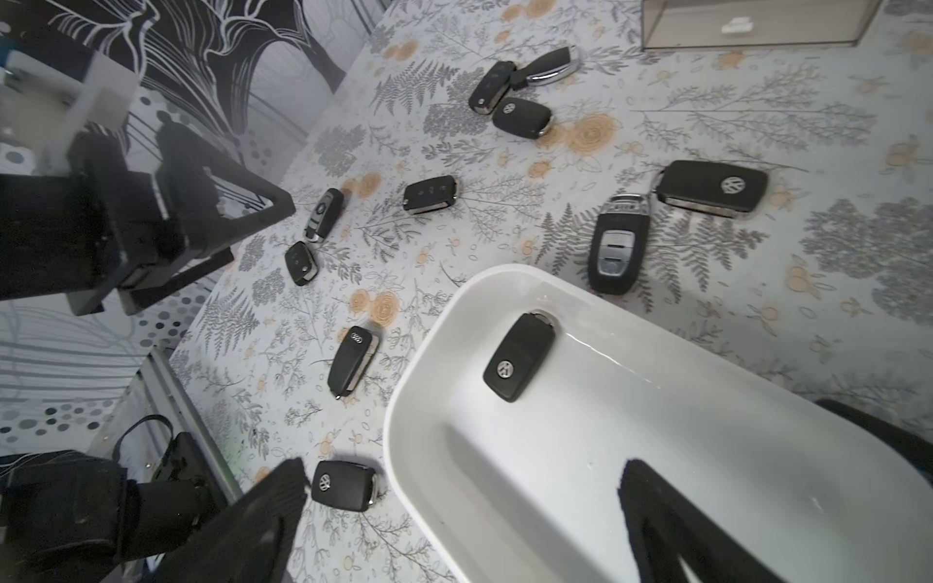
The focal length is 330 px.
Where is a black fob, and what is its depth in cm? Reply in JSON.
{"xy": [520, 355], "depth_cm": 25.1}
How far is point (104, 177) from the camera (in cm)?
16.2
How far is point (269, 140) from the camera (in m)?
0.584
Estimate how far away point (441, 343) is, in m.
0.246
